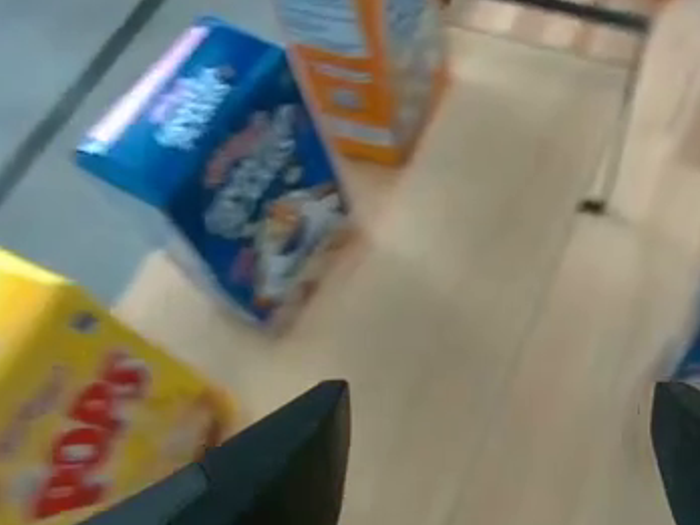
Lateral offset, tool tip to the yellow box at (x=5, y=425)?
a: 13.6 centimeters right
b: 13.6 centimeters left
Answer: b
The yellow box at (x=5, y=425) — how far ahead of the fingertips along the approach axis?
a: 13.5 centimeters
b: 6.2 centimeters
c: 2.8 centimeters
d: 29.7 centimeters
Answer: b
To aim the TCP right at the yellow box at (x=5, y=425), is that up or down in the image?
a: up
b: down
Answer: b
